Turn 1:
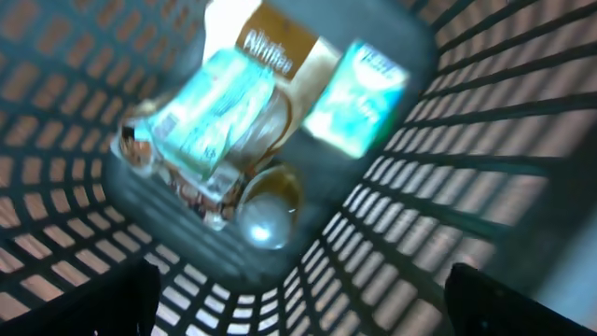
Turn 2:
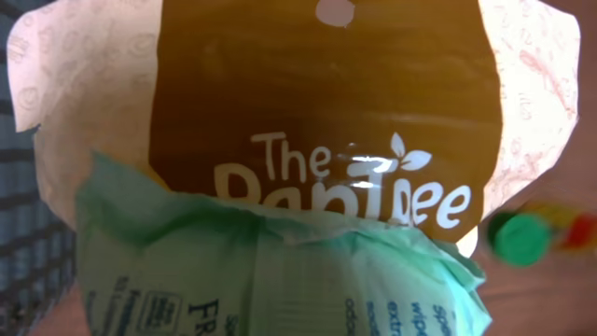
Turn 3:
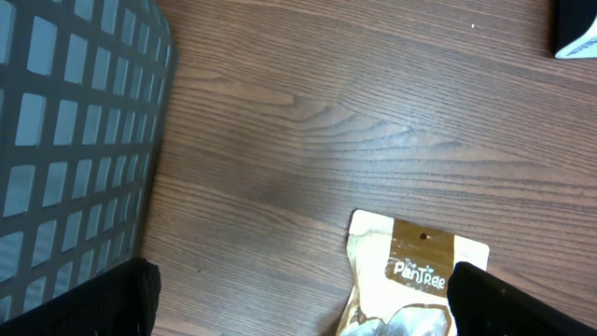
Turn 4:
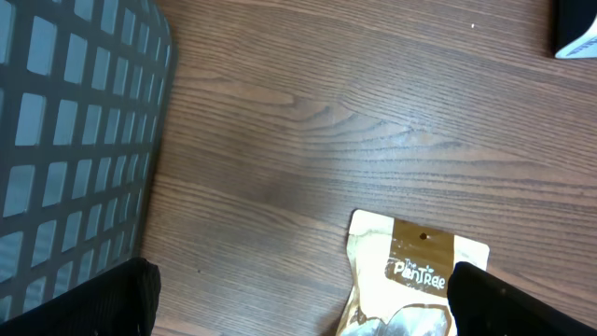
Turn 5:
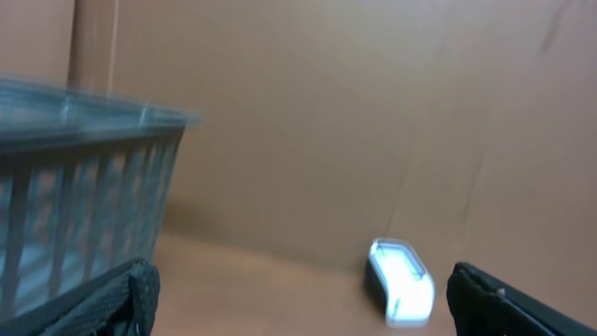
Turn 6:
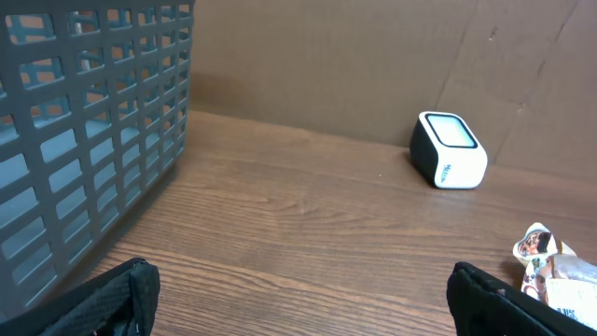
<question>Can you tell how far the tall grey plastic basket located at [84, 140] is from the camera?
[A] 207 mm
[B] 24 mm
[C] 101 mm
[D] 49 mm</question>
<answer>[A] 207 mm</answer>
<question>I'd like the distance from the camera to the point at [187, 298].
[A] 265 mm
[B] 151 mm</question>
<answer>[A] 265 mm</answer>
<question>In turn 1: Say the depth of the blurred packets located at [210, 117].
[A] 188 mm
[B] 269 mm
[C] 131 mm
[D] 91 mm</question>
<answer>[B] 269 mm</answer>
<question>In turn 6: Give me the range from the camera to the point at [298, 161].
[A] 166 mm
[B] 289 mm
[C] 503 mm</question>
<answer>[C] 503 mm</answer>
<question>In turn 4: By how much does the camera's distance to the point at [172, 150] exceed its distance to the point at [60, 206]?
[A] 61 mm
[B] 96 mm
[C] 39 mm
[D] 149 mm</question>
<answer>[D] 149 mm</answer>
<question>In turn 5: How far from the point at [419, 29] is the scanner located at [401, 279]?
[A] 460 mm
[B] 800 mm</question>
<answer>[A] 460 mm</answer>
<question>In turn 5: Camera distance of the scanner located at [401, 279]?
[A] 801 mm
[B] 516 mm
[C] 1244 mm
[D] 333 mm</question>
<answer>[B] 516 mm</answer>
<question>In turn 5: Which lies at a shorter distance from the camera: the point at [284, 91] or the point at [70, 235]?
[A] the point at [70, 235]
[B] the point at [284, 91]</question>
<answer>[A] the point at [70, 235]</answer>
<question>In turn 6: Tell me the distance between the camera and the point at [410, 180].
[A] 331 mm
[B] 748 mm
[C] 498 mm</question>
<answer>[C] 498 mm</answer>
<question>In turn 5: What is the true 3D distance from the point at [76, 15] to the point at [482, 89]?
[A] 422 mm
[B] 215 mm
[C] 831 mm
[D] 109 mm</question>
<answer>[C] 831 mm</answer>
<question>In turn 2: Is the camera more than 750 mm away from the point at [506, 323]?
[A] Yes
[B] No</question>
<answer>[B] No</answer>
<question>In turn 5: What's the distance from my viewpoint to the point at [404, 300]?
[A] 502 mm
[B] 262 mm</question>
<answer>[A] 502 mm</answer>
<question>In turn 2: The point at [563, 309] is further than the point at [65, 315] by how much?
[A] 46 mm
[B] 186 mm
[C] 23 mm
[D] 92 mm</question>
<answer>[D] 92 mm</answer>
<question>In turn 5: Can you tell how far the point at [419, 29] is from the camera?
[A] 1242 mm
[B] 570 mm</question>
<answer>[B] 570 mm</answer>
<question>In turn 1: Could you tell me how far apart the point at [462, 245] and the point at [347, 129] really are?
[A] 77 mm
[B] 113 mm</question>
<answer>[B] 113 mm</answer>
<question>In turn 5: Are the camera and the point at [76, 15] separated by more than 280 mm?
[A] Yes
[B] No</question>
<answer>[A] Yes</answer>
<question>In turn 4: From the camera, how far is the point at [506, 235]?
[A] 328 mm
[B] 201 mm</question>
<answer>[A] 328 mm</answer>
